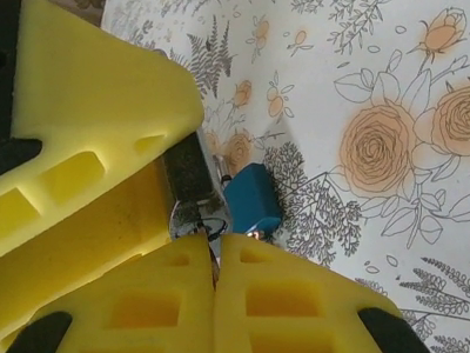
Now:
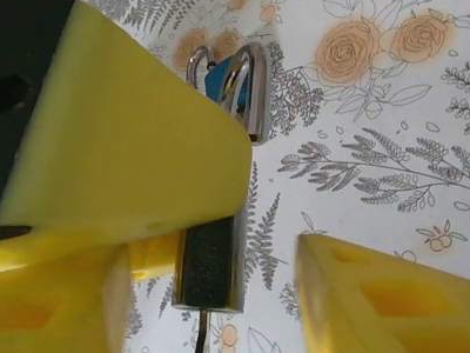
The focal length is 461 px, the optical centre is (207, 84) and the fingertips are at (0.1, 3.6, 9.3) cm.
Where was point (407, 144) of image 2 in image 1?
out of view
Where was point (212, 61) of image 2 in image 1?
[226, 175]
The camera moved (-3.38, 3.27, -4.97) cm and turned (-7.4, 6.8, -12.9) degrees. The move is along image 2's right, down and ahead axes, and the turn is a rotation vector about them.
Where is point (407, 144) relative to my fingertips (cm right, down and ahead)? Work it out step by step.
Same point in image 1: out of view, so can't triangulate
Estimated depth ≈ 21.2 cm
Right of the camera = (x - centre x) * depth / focal length = (407 - 207) * 21.2 / 461 = 9.2 cm
Down from the camera = (y - centre y) * depth / focal length = (144 - 84) * 21.2 / 461 = 2.8 cm
From the fingertips = (right, down, depth) - fingertips = (9.2, 2.8, 21.2) - (0.1, 3.6, 9.3) = (9.1, -0.8, 11.9) cm
Between the fingers? no
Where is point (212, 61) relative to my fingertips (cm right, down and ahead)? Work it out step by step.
Same point in image 1: (226, 175)
Lens distortion: small
With the camera's turn undone = (226, 175) rotated by (7.4, -6.8, 12.9) degrees = (158, 111)
Shift in x = 158 - 212 = -54 px
Pixels from centre = 158 - 207 = -49 px
Depth = (focal length * move right - pixels from centre * move ahead) / shift = (461 * (-3.38) - (-49) * (-4.97)) / (-54) = (-1558.18 - 243.53) / (-54) = -1801.71 / (-54) = 33.4 cm
Right of the camera = (x - centre x) * depth / focal length = (212 - 207) * 33.4 / 461 = 0.4 cm
Down from the camera = (y - centre y) * depth / focal length = (61 - 84) * 33.4 / 461 = -1.7 cm
From the fingertips = (right, down, depth) - fingertips = (0.4, -1.7, 33.4) - (0.1, 3.6, 9.3) = (0.3, -5.3, 24.1) cm
Between the fingers? no
